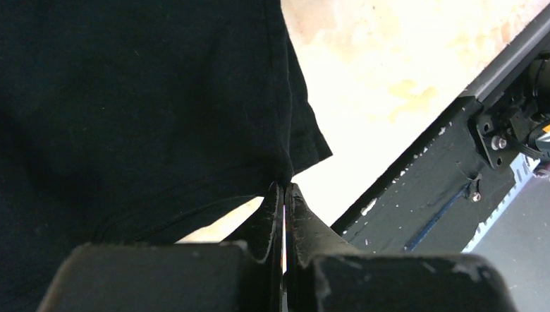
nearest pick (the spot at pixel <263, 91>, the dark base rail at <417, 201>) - the spot at pixel <263, 91>
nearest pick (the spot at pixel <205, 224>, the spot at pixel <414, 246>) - the spot at pixel <205, 224>
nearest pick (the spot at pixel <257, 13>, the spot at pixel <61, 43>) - the spot at pixel <61, 43>
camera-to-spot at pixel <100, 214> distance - 0.165 m
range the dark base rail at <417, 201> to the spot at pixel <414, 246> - 0.039 m
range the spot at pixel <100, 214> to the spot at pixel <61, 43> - 0.087 m
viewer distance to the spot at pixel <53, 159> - 0.156 m
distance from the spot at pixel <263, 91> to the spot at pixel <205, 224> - 0.087 m
